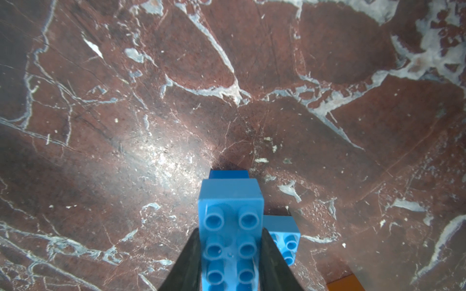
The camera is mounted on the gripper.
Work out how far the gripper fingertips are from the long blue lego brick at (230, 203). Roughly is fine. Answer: That's about 3cm.
